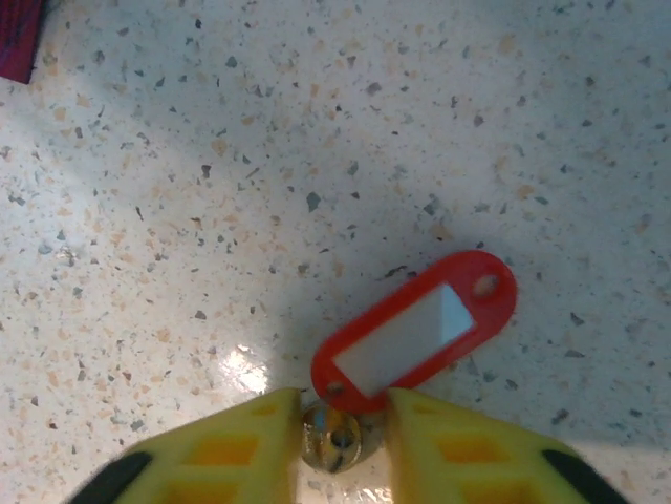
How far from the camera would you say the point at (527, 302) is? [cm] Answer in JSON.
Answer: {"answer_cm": 8.9}
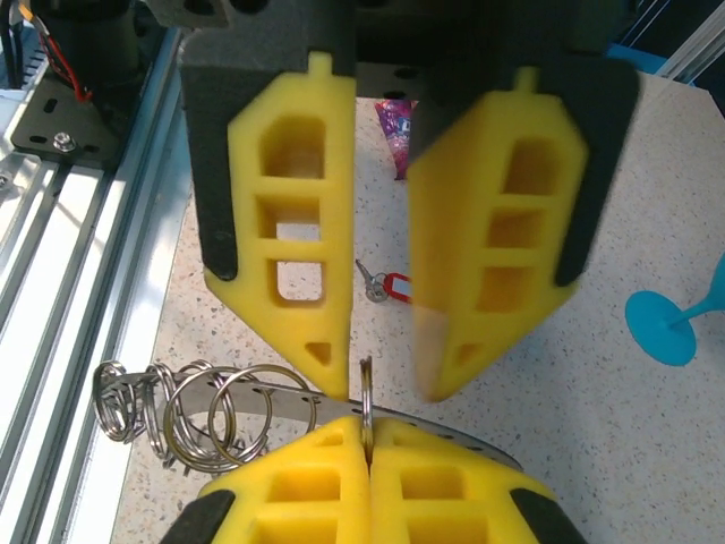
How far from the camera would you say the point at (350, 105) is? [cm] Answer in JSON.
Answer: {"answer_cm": 6.9}
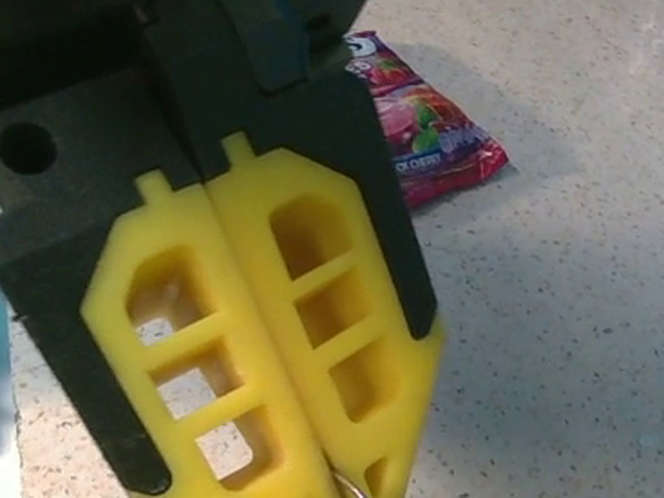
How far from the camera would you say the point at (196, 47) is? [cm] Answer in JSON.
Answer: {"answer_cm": 8.8}
